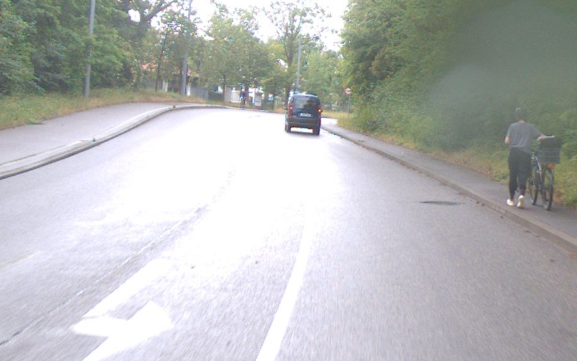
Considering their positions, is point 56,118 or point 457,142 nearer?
point 457,142

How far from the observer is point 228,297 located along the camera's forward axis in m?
9.44

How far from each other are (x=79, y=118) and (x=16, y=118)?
636 cm

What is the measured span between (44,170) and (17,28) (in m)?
18.4

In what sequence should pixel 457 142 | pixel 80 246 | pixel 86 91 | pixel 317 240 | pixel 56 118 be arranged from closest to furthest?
pixel 80 246
pixel 317 240
pixel 457 142
pixel 56 118
pixel 86 91

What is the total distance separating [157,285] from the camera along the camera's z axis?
10.1 m

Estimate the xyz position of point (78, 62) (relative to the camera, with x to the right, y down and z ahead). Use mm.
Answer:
(-10439, -5623, 55792)

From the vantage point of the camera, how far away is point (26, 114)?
38347 mm

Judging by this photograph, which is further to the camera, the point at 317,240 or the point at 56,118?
the point at 56,118

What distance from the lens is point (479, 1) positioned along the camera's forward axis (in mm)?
28844

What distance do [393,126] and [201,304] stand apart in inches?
1561

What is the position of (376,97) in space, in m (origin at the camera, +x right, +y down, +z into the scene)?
(4.57, -4.14, 56.60)

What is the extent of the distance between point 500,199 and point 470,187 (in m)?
2.88

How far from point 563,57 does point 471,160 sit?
12108 mm

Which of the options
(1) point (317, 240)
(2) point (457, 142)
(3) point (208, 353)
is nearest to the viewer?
(3) point (208, 353)

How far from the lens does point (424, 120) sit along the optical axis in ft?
137

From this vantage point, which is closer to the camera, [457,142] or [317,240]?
[317,240]

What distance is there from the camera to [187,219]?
1580cm

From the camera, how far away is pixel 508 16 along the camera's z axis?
1139 inches

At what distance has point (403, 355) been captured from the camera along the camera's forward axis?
23.7 feet

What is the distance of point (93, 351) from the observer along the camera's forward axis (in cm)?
741

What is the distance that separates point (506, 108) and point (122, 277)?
18.3 metres

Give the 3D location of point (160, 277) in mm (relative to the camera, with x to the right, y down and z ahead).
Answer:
(-1191, 864, 10510)
